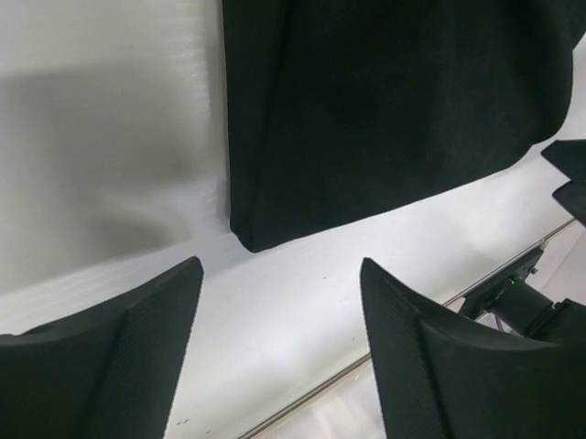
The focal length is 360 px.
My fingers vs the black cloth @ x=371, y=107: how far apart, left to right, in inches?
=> Right: 1.6 inches.
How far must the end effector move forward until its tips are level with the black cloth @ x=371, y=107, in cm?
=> 5.9 centimeters.
